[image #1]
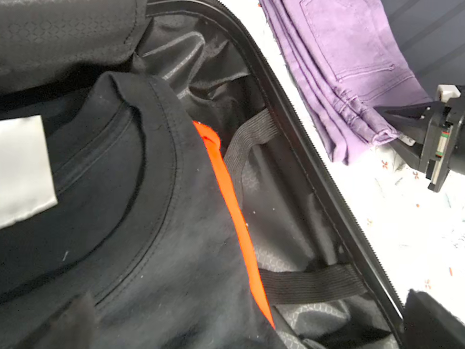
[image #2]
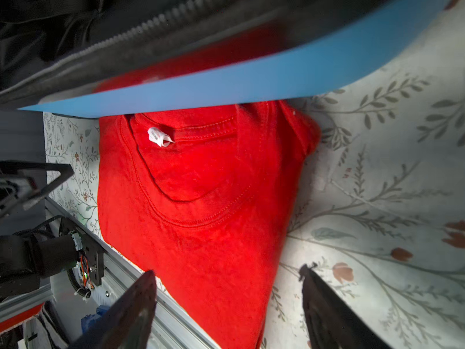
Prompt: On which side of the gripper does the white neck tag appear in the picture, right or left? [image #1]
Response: left

